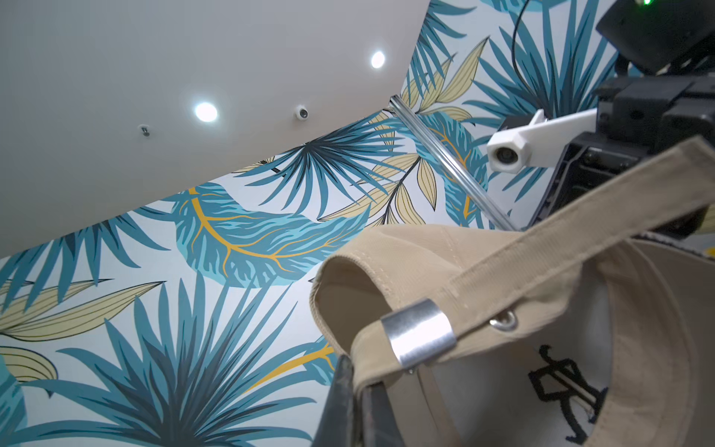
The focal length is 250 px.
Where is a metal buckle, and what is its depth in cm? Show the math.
Position in the image: (418, 332)
Edge pixels: (391, 345), (448, 320)
Size in the image = sqrt((448 - 391)**2 + (345 - 320)**2) = 62 px
Actual size ~ 2.0 cm
Distance from the camera = focal length * actual size / size in the image = 250 * 2.0 / 62 = 8.1 cm
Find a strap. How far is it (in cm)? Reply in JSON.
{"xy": [580, 217], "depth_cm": 7.8}
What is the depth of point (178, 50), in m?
0.43
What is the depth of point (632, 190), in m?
0.08
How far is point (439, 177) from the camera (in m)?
0.83
